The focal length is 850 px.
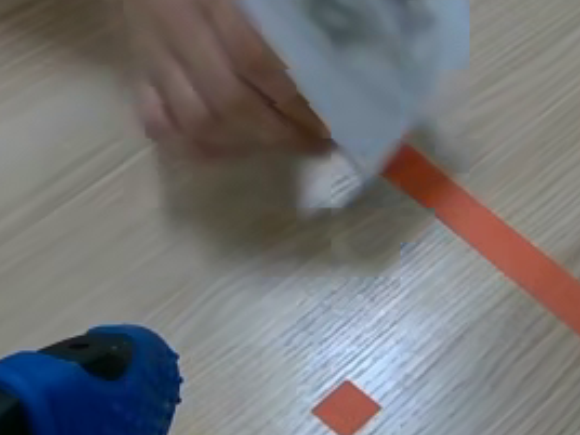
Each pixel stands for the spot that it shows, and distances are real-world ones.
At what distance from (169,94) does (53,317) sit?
0.108 metres

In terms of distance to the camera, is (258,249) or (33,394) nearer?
(33,394)

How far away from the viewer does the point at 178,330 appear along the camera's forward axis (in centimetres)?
36.6

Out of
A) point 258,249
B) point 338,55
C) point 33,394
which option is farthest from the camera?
point 258,249

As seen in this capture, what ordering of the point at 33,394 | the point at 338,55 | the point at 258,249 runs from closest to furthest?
the point at 33,394 → the point at 338,55 → the point at 258,249

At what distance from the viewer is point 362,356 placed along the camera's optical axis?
1.132 feet

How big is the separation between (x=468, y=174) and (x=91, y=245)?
0.572 feet

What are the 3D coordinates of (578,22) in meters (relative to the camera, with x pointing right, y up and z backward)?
(0.150, 0.101, -0.442)

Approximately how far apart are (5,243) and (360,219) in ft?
0.531

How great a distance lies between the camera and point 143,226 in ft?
1.319

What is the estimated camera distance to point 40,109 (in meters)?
0.457

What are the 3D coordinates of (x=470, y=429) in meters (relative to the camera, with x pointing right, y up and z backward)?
(0.070, -0.082, -0.318)

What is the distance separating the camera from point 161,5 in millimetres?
387

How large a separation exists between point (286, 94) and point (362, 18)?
59 millimetres

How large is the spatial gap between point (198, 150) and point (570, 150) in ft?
0.563

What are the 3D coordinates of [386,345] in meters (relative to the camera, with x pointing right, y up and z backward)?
(0.040, -0.053, -0.346)

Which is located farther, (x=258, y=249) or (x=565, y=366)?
(x=258, y=249)

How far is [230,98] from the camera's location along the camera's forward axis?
14.50 inches

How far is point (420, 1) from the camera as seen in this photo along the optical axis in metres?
0.338

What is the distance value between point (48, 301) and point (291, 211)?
0.113 m

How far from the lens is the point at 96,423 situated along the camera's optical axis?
0.328 ft

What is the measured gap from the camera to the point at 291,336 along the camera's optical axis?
356mm
